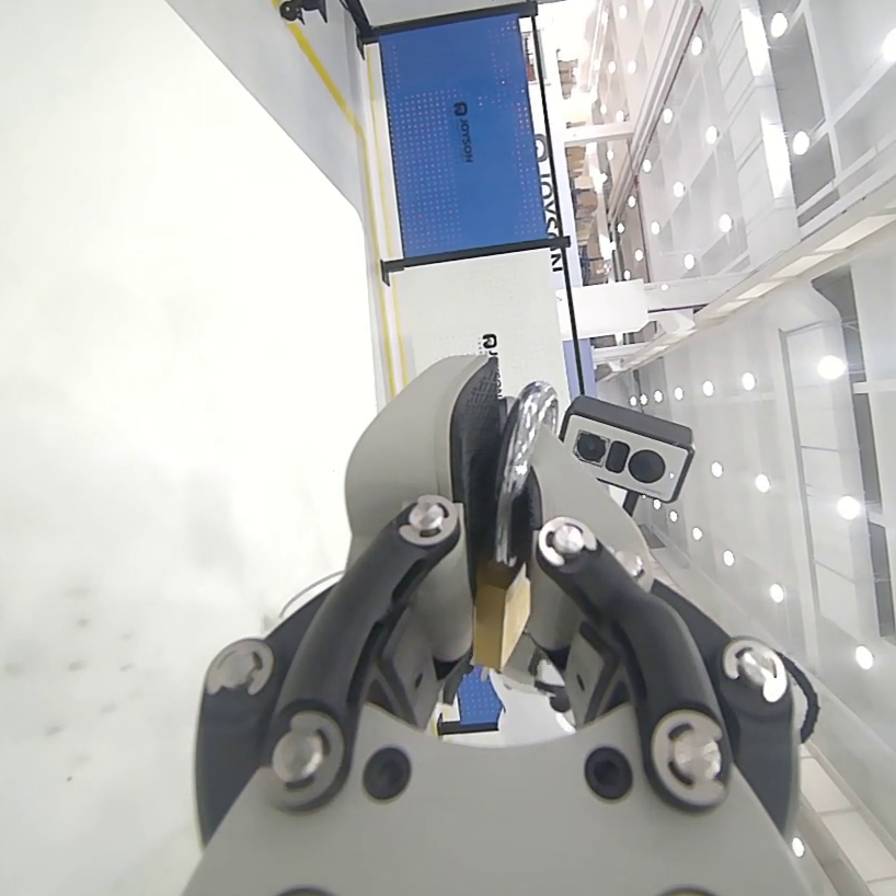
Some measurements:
Question: What's the z-distance of the blue board near (455, 83) from the camera, in meters?
Answer: 2.95 m

Question: is the blue board near (455, 83) thinner than 0.5 m across
Answer yes or no.
Answer: no

Question: The blue board near (455, 83): how long, in meters?
Answer: 1.29 m

